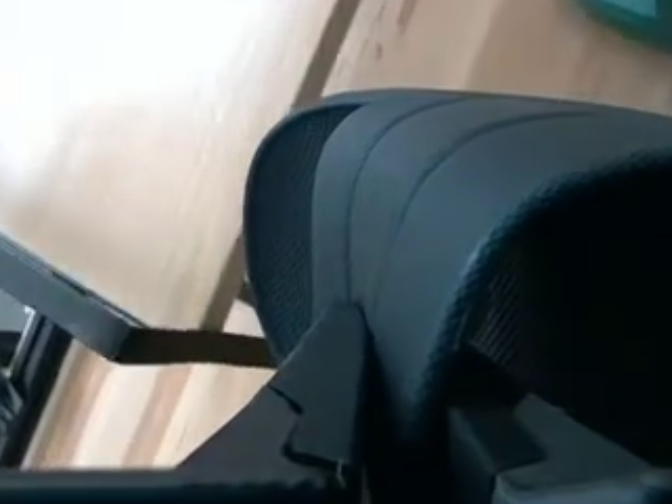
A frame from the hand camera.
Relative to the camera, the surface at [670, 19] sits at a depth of 11.0 in.
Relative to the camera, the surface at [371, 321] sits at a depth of 3.8 in.
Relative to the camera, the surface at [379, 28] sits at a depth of 14.6 in.
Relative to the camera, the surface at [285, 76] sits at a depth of 8.3 in.
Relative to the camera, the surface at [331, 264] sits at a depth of 4.8 in.
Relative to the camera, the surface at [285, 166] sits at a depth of 6.0 in.
